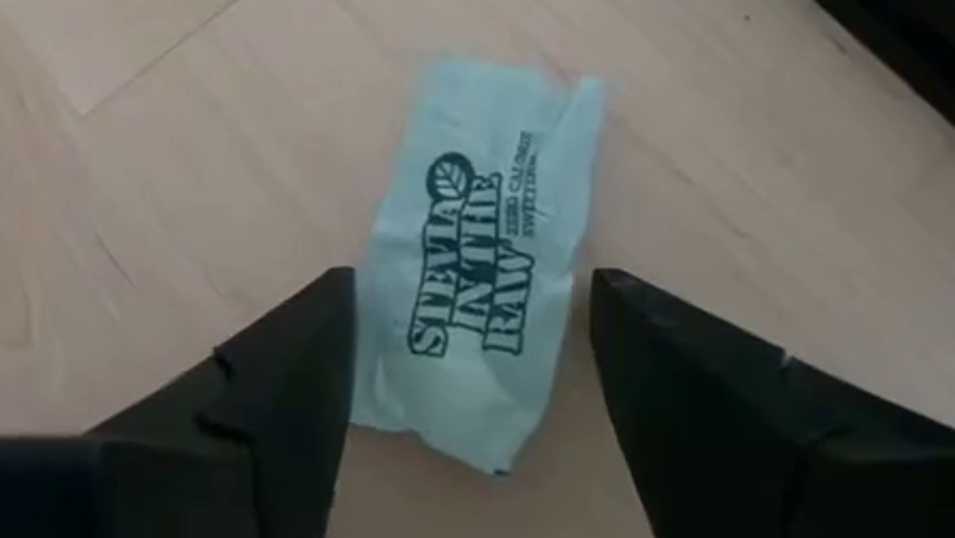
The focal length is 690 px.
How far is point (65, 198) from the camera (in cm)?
10.8
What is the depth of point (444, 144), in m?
0.11
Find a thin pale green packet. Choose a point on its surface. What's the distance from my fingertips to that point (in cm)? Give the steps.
Where the fingertips would meet: at (471, 296), depth: about 10.9 cm
Thin pale green packet: at (465, 273), depth: about 10.2 cm
Forward = object depth - fingertip depth = 10.2 - 10.9 = -0.7 cm
Right of the fingertips: about -0.2 cm
Down from the fingertips: about -0.5 cm
Total distance = sqrt(forward^2 + right^2 + down^2) = sqrt((-0.7)^2 + (-0.2)^2 + (-0.5)^2) = 0.9 cm
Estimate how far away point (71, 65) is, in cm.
11.3
